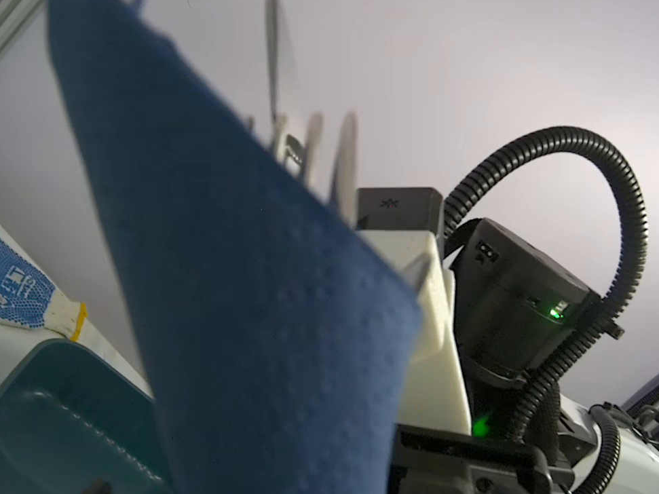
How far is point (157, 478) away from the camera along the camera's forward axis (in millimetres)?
522

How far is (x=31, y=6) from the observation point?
61.8 cm

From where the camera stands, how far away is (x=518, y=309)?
0.668 feet

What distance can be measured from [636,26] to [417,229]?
0.704 m

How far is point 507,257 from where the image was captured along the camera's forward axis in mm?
204

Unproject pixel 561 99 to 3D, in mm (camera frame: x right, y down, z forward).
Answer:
(324, -194, 662)

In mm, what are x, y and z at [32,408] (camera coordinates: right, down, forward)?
(-302, 152, 449)

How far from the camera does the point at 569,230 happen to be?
0.694 metres

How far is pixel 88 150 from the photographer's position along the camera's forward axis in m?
0.059

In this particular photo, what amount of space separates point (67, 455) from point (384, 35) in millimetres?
618

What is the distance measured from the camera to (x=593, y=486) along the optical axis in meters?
0.276

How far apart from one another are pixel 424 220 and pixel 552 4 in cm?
65.4

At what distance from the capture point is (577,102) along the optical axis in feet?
2.171

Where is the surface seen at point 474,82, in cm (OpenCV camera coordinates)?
(20.3, -21.7, 65.9)

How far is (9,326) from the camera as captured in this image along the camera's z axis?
0.502 meters
